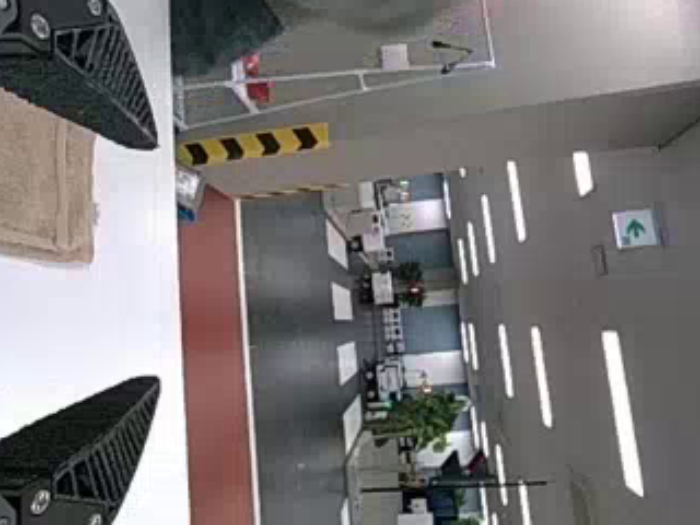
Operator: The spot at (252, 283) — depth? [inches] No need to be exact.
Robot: Close to 138 inches.
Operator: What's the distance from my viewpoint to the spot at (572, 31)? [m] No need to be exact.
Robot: It's 2.18 metres away.
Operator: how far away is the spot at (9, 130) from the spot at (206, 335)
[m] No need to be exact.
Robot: Roughly 2.45 metres.
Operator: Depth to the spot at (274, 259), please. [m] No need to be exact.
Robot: About 4.14 metres.
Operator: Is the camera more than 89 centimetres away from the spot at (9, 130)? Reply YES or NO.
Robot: NO
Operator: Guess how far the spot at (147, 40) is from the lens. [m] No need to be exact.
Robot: 0.62 metres or so.
